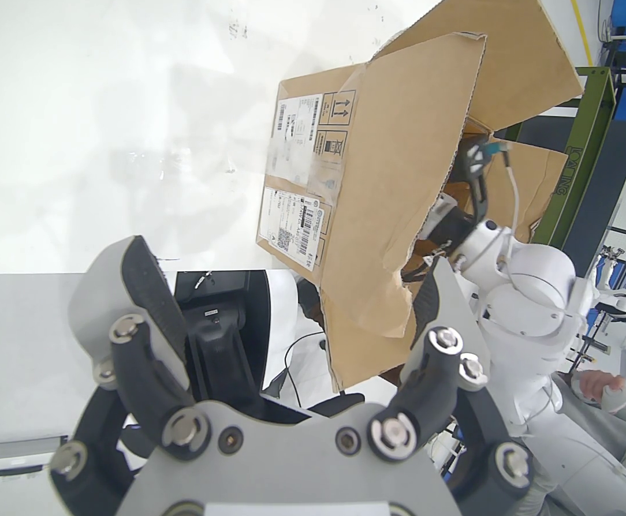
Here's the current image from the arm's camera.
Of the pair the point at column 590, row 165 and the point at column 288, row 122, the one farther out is the point at column 590, row 165.
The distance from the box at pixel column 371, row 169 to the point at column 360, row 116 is 5.2cm.
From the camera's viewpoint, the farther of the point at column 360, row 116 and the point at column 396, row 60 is the point at column 360, row 116.
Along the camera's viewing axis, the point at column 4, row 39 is 18.6cm out.
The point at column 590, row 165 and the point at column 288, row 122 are 129.6cm apart.
